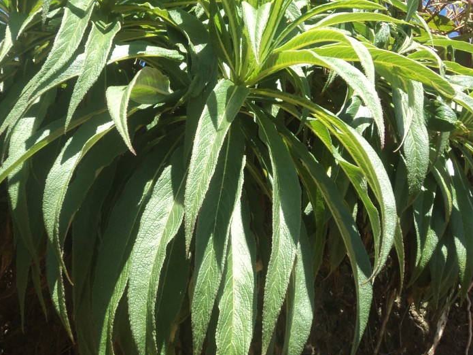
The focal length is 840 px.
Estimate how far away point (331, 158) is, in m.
0.999
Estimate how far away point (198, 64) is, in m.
0.934
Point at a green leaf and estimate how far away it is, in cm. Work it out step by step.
Position in the image: (280, 226)
Edges: (264, 351), (267, 116)
Span in the image = √((267 − 264)² + (351 − 116)²) = 235 px
Physical span ≈ 24.5 cm
Distance = focal length × physical span ÷ span in the image = 840 × 24.5 ÷ 235 = 87.6 cm
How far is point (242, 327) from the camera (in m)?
0.823
